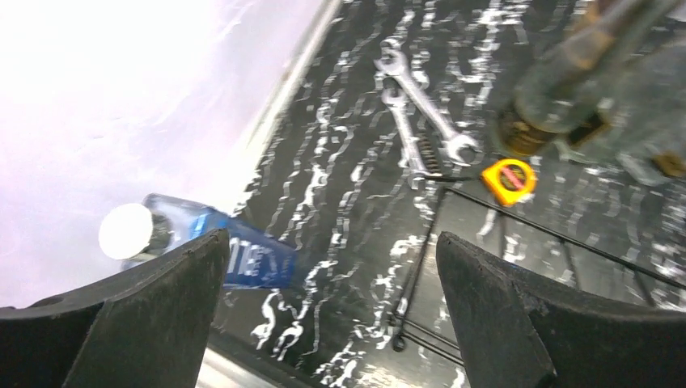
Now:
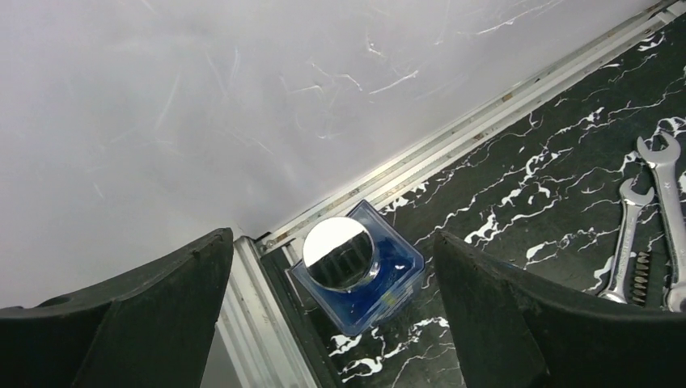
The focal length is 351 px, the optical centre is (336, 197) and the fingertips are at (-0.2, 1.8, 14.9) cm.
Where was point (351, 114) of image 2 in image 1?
[152, 148]
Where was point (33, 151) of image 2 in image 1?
out of view
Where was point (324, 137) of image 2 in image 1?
[141, 178]
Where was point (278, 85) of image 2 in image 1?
[55, 154]
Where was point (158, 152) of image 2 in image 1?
out of view
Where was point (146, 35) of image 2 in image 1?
out of view
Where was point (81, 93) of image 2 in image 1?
out of view
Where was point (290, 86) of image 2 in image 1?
[69, 149]
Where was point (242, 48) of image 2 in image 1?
out of view
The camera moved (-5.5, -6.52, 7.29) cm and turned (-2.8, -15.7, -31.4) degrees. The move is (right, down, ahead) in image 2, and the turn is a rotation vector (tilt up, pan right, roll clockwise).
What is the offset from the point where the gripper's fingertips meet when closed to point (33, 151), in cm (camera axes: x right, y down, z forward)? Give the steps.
In image 1: out of view, so can't triangulate
Estimated depth ≈ 22.5 cm
Right of the camera ≈ -19.8 cm
Down from the camera ≈ -3.0 cm
From the fingertips = (right, down, depth) - fingertips = (-19.8, -3.0, 22.5) - (-0.2, 1.8, 14.9) = (-19.6, -4.8, 7.6) cm
If I closed now, would that point be between the fingertips? no
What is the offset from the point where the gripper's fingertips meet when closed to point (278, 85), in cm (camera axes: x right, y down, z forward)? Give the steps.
In image 1: (55, 154)
Lens distortion: small
With the camera's turn undone = (55, 154) rotated by (2.8, 15.7, 31.4) degrees = (237, 45)
Parallax in x = 237 - 278 = -41 px
Pixels from centre = 237 - 336 = -99 px
Depth = (focal length · move right - pixels from centre · move ahead) / parallax = (351 · (-5.5) - (-99) · 7.29) / (-41) = (-1930.5 - (-721.71)) / (-41) = -1208.79 / (-41) = 29.5 cm
Right of the camera = (x - centre x) · depth / focal length = (278 - 336) · 29.5 / 351 = -4.9 cm
Down from the camera = (y - centre y) · depth / focal length = (85 - 197) · 29.5 / 351 = -9.4 cm
From the fingertips = (right, down, depth) - fingertips = (-4.9, -9.4, 29.5) - (-0.2, 1.8, 14.9) = (-4.7, -11.2, 14.6) cm
If I closed now, would that point be between the fingertips? no
